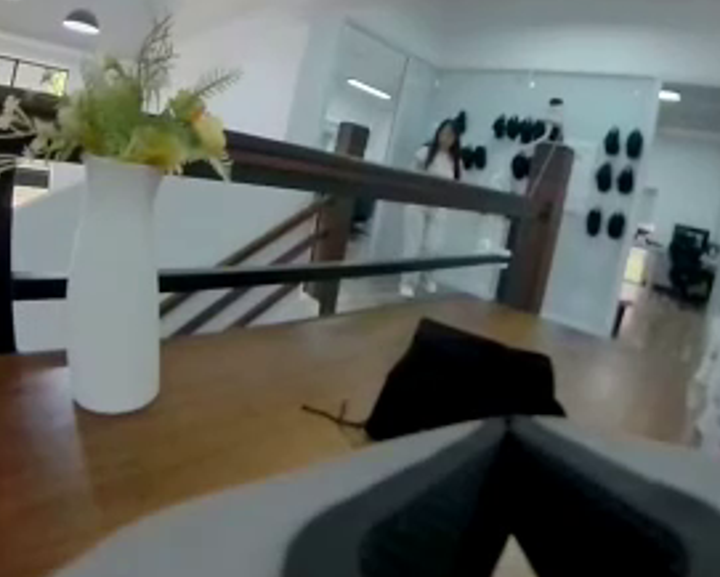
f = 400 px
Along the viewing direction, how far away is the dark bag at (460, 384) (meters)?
The depth is 0.52 m.
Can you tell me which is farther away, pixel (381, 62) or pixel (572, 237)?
That's pixel (381, 62).
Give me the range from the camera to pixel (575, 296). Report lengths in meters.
Depth: 3.39 m.
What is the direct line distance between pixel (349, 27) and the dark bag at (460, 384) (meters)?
My estimate is 4.02 m.
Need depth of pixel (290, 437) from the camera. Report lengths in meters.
0.43 m, roughly.
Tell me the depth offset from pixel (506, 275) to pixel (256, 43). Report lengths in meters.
Roughly 1.94 m farther from the camera.
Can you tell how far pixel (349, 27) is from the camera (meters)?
It's roughly 3.53 m from the lens.
